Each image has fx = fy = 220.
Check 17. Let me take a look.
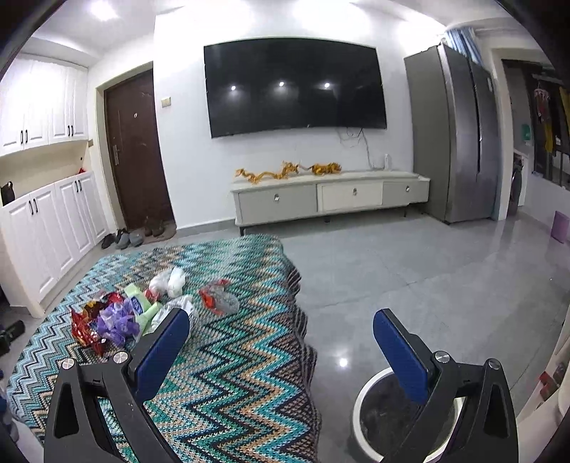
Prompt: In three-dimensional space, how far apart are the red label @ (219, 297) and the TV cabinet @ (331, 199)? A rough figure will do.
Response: 152 centimetres

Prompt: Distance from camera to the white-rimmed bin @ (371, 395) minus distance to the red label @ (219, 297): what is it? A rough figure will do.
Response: 7 centimetres

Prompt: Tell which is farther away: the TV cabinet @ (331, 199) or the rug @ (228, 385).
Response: The TV cabinet

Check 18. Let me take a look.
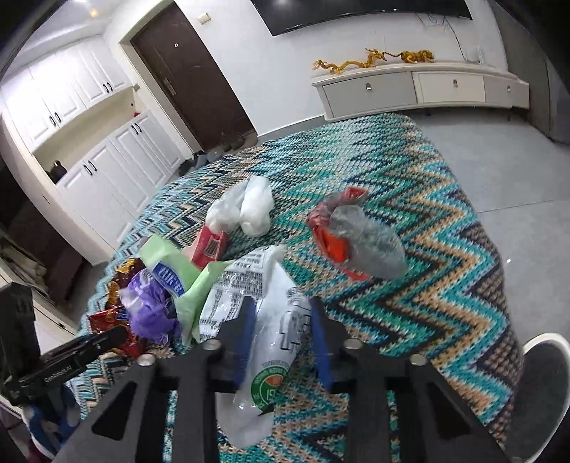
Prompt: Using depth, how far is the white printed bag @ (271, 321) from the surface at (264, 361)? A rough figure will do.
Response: 2 centimetres

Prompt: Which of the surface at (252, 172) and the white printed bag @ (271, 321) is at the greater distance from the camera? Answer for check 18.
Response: The surface at (252, 172)

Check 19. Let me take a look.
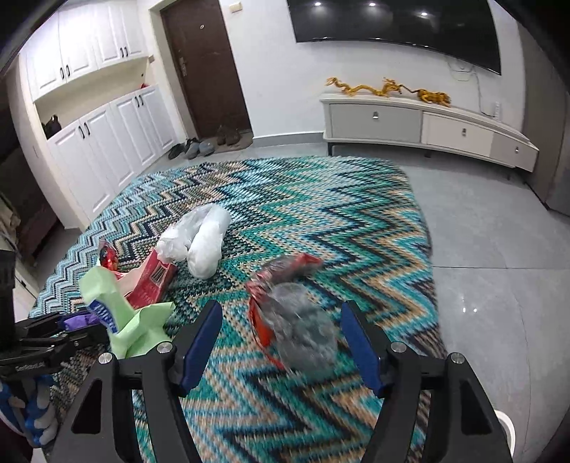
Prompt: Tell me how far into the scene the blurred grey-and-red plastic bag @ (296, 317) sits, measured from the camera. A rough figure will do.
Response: 12 centimetres

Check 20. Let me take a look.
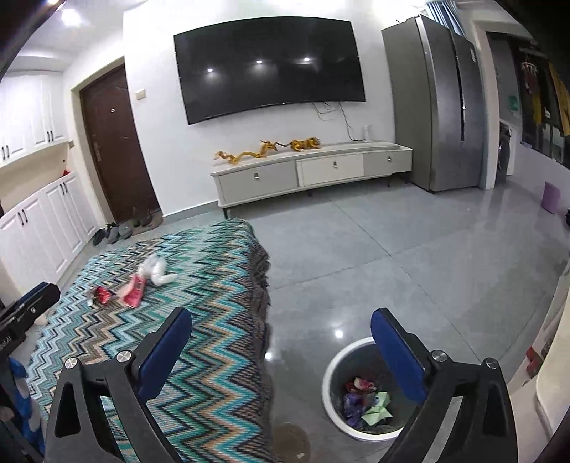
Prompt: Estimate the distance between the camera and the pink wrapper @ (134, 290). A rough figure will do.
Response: 36 centimetres

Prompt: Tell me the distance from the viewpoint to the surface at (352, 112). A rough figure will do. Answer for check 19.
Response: 106 centimetres

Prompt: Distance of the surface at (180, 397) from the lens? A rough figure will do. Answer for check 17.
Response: 19 centimetres

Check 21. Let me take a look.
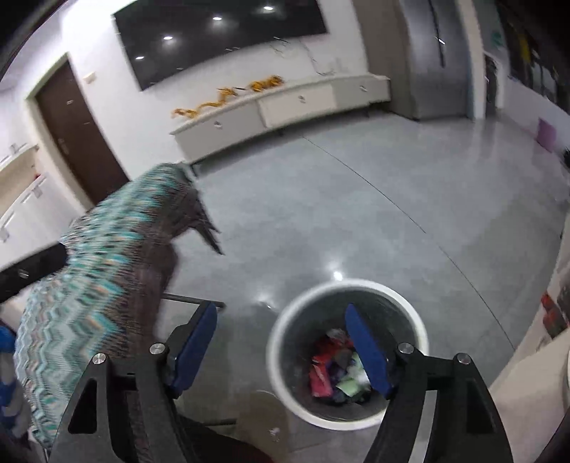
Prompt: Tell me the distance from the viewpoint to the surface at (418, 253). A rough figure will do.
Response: 65 centimetres

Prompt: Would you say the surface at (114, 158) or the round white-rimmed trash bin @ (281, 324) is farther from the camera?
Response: The surface at (114, 158)

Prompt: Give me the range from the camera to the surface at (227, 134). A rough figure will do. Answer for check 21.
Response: 137 centimetres

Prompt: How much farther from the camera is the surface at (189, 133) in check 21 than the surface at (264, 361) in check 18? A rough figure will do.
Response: 117 centimetres

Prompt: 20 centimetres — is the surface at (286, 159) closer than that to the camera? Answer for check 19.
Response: No

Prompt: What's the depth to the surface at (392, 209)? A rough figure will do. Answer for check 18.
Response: 16 centimetres

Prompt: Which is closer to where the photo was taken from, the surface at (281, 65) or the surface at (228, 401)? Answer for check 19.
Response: The surface at (228, 401)

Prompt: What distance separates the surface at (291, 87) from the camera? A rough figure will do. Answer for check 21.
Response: 125 centimetres

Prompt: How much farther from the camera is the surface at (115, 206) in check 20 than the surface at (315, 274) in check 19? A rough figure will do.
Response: 200 centimetres

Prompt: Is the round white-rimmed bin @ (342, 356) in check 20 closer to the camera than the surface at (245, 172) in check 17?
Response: Yes

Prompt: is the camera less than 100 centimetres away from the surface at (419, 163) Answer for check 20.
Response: No

